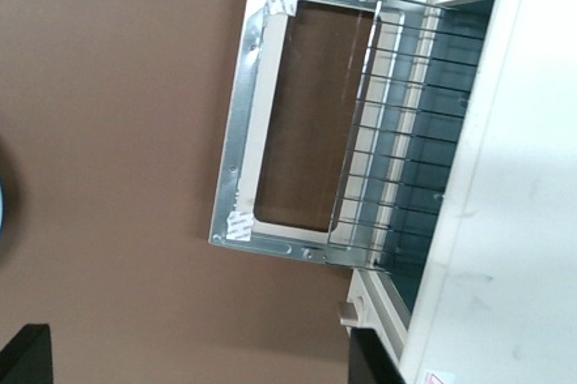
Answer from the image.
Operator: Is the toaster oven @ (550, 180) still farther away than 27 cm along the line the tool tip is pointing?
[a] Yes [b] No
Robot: b
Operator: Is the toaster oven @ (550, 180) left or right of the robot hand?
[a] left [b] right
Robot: b
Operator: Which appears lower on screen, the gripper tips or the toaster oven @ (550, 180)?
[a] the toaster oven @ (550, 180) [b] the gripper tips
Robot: b
